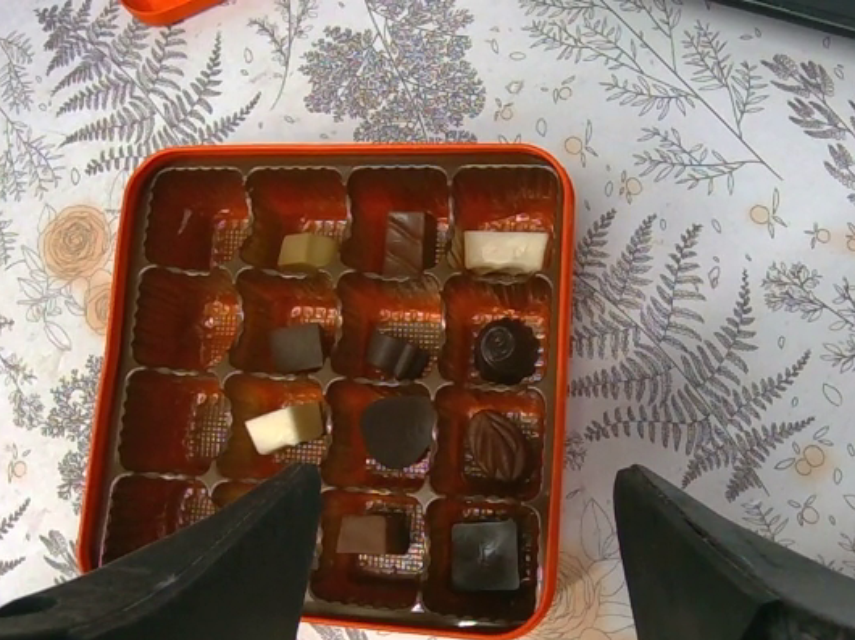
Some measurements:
Estimate the distance from the fingertips to the ribbed brown chocolate at pixel (499,444). [centimetres]
Answer: 14.4
Quick one: fingertip distance to the cream-white rectangular chocolate at pixel (289,426), in centimetres?
Answer: 15.4
how much further forward from fingertips to the tray at pixel (218,200)
[centimetres]
Answer: 18.4
I'm aiming for the tray at pixel (218,200): left or right from here?
Answer: left
